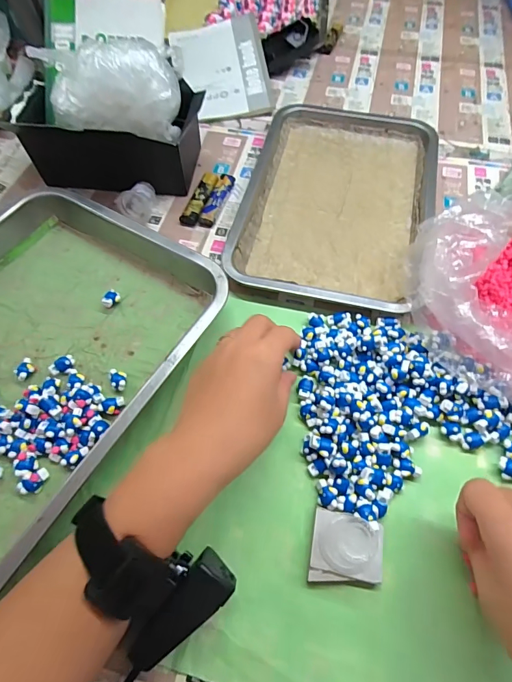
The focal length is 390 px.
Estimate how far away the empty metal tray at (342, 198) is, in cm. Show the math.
Edge pixels: (355, 111), (307, 307)
Actual size ≈ 23.7 cm
Apparent size = sqrt((355 - 307)^2 + (307 - 111)^2) = 202 px
Depth = focal length * actual size / apparent size = 390 * 23.7 / 202 = 45.8 cm
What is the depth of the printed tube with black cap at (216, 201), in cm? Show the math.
Edge pixels: (230, 175), (203, 227)
Actual size ≈ 7.0 cm
Apparent size = sqrt((230 - 203)^2 + (227 - 175)^2) = 59 px
Depth = focal length * actual size / apparent size = 390 * 7.0 / 59 = 46.3 cm
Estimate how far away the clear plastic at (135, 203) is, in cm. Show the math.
Edge pixels: (115, 198), (151, 215)
Actual size ≈ 4.6 cm
Apparent size = sqrt((151 - 115)^2 + (215 - 198)^2) = 40 px
Depth = focal length * actual size / apparent size = 390 * 4.6 / 40 = 44.8 cm
